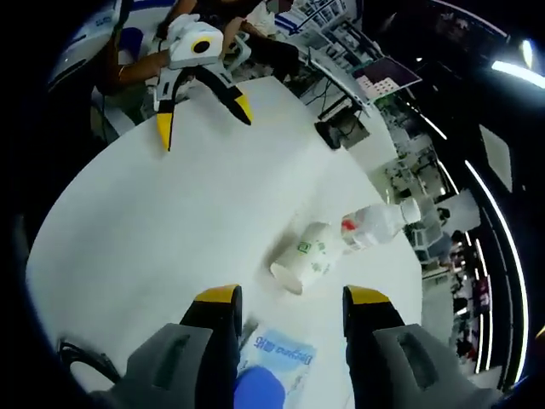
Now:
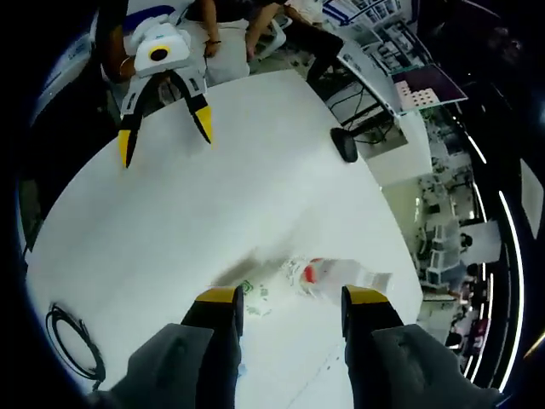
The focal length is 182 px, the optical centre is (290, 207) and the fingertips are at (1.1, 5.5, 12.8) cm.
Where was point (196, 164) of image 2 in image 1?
[221, 153]
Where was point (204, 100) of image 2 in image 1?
[238, 91]
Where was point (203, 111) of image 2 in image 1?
[240, 99]
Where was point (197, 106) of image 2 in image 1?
[232, 95]
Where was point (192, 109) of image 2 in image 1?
[225, 99]
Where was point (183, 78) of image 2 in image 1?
[214, 73]
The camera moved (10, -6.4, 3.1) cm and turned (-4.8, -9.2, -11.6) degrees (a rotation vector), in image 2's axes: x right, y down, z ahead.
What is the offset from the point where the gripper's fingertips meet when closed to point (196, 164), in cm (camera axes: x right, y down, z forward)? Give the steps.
Match in image 1: (221, 153)
Lens distortion: too large to triangulate
Depth ≈ 23.6 cm
Right of the camera ≈ -13.9 cm
Down from the camera ≈ -6.5 cm
Offset = (right, down, depth) - fingertips = (-13.9, -6.5, 23.6) - (1.1, 5.5, 12.8) = (-15.0, -12.0, 10.8) cm
Between the fingers? no
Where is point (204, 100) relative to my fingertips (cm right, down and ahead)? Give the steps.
Match in image 1: (238, 91)
Lens distortion: too large to triangulate
Depth ≈ 18.0 cm
Right of the camera ≈ -10.7 cm
Down from the camera ≈ -13.4 cm
Offset = (right, down, depth) - fingertips = (-10.7, -13.4, 18.0) - (1.1, 5.5, 12.8) = (-11.8, -18.9, 5.2) cm
Between the fingers? no
